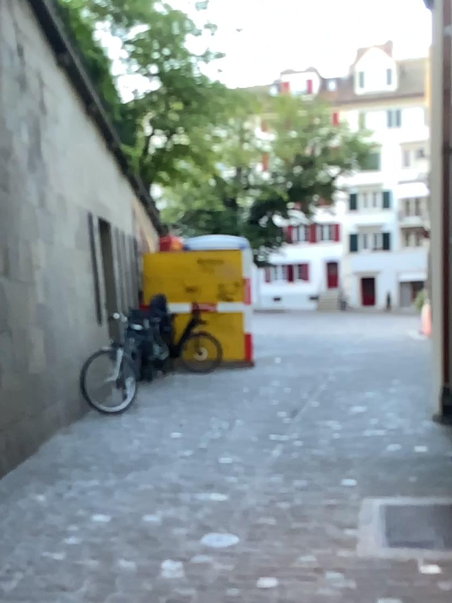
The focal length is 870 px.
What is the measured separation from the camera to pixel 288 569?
3.83 m

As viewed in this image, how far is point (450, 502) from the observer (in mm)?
4839

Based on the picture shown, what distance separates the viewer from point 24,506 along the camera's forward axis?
490 cm

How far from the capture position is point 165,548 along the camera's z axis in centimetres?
416

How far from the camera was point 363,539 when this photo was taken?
4202mm

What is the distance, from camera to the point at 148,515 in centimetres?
473
